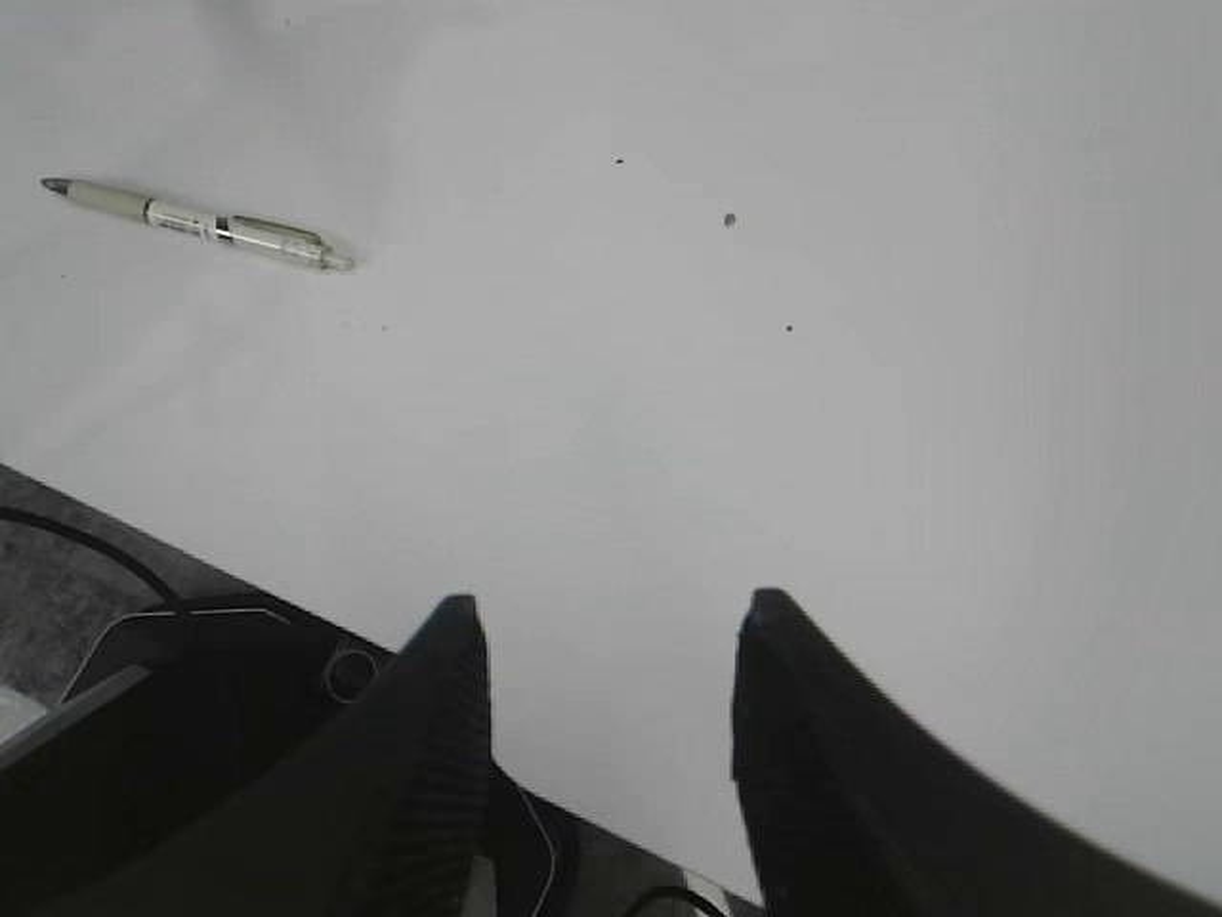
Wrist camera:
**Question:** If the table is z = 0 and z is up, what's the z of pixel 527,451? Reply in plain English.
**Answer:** Measured up from the table, pixel 527,451 is at 0.000 m.

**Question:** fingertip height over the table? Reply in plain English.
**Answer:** The fingertips are 0.273 m off the table.

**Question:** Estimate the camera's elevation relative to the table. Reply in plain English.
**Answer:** The camera is 0.396 m above the table.

